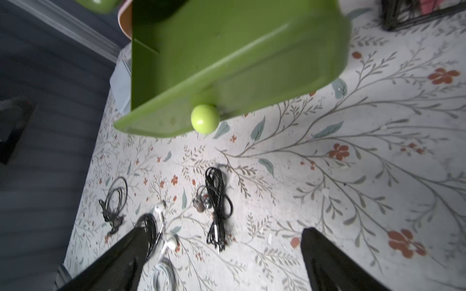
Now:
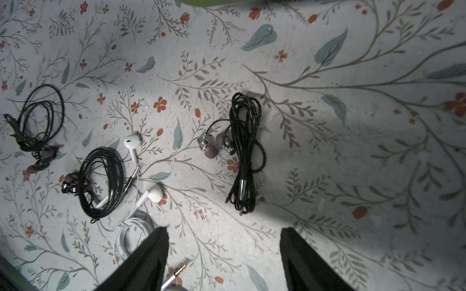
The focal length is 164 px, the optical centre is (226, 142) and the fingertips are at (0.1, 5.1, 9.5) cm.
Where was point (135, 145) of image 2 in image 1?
[161, 209]
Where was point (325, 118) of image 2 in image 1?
[262, 174]
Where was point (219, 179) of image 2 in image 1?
[208, 227]
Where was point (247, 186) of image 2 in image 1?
[219, 229]
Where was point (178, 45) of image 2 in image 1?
[182, 142]
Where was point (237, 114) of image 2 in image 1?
[211, 181]
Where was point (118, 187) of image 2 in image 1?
[152, 240]
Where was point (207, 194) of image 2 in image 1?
[202, 239]
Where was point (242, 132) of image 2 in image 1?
[214, 192]
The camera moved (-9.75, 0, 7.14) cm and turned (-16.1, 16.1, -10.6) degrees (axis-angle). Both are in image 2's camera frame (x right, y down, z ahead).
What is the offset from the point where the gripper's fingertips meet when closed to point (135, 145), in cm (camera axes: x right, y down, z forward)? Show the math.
Match in image 1: (161, 209)
Lens distortion: small
Corrected for the turn = (161, 209) rotated by (16.1, -16.1, 10.6) degrees = (97, 148)
Disparity in x = 97 - 135 = -38 px
Pixels from centre = 97 - 226 = -129 px
Depth = (focal length * move right - pixels from centre * move ahead) / disparity = (164 * (-9.75) - (-129) * 7.14) / (-38) = (-1599 - (-921.06)) / (-38) = -677.94 / (-38) = 17.8 cm
Right of the camera = (x - centre x) * depth / focal length = (135 - 226) * 17.8 / 164 = -9.9 cm
Down from the camera = (y - centre y) * depth / focal length = (145 - 142) * 17.8 / 164 = 0.3 cm
From the fingertips = (right, down, depth) - fingertips = (-9.9, 0.3, 17.8) - (0.1, 5.1, 9.5) = (-10.0, -4.8, 8.3) cm
Would closing now pinch that exact spot? no
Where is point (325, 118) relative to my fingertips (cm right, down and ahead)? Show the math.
Match in image 1: (262, 174)
Lens distortion: small
Corrected for the turn = (262, 174) rotated by (16.1, -16.1, 10.6) degrees = (213, 129)
Disparity in x = 213 - 325 = -112 px
Pixels from centre = 213 - 226 = -13 px
Depth = (focal length * move right - pixels from centre * move ahead) / disparity = (164 * (-9.75) - (-13) * 7.14) / (-112) = (-1599 - (-92.82)) / (-112) = -1506.18 / (-112) = 13.4 cm
Right of the camera = (x - centre x) * depth / focal length = (325 - 226) * 13.4 / 164 = 8.1 cm
Down from the camera = (y - centre y) * depth / focal length = (118 - 142) * 13.4 / 164 = -2.0 cm
From the fingertips = (right, down, depth) - fingertips = (8.1, -2.0, 13.4) - (0.1, 5.1, 9.5) = (8.0, -7.1, 3.9) cm
Would closing now pinch that exact spot? no
